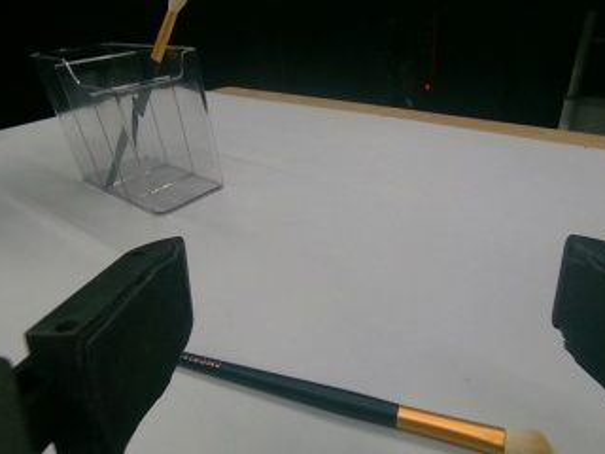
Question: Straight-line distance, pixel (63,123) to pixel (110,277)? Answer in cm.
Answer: Straight line: 31.6 centimetres.

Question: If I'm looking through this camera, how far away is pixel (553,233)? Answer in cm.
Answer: 23.1 centimetres from the camera.

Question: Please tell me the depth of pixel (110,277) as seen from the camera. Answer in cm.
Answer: 7.8 centimetres from the camera.

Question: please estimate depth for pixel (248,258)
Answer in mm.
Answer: Approximately 241 millimetres.

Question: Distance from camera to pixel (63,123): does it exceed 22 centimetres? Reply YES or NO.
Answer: YES

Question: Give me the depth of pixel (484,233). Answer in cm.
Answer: It's 23.8 centimetres away.

